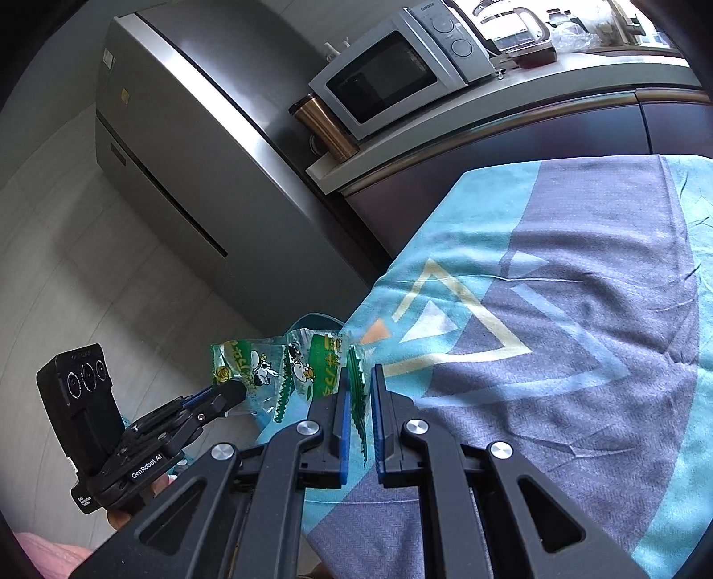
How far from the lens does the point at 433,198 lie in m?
0.547

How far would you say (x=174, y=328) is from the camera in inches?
44.73

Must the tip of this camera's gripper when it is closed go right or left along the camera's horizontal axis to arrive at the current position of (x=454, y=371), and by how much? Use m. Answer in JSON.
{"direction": "right", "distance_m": 0.060}

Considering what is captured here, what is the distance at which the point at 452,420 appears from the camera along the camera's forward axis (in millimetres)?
145

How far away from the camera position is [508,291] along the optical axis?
0.590 ft

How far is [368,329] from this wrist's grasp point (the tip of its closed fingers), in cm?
12.6

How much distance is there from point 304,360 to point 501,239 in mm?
193

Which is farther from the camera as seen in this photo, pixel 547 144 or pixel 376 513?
pixel 547 144

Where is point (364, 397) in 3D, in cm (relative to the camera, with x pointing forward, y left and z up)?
(12.3, -0.3, -4.1)

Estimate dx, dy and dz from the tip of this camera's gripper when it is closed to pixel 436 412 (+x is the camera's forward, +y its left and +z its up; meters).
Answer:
(0.026, -0.047, -0.028)

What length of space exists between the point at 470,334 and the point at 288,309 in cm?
97.2

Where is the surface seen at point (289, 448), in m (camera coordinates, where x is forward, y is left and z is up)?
(0.069, 0.020, -0.040)

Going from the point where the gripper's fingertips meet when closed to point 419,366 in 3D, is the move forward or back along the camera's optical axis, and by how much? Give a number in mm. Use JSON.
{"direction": "forward", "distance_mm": 57}

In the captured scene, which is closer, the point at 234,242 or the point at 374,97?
the point at 374,97

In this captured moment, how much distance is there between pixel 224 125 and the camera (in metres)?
0.471

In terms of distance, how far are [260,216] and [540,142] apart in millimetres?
682

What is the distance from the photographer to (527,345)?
0.473 feet

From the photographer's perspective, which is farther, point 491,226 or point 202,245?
point 202,245

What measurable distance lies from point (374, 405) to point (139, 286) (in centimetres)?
142.6

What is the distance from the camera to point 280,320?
1.203 meters

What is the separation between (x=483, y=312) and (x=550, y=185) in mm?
173

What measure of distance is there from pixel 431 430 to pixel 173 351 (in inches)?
55.60

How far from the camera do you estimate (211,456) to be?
62mm

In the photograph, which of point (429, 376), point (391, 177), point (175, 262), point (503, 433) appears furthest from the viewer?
point (175, 262)

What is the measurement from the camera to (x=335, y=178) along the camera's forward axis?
60.3cm

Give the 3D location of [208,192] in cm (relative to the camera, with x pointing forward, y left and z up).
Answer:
(67.5, 44.6, 34.6)

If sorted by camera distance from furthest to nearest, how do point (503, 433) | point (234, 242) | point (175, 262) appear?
point (175, 262)
point (234, 242)
point (503, 433)
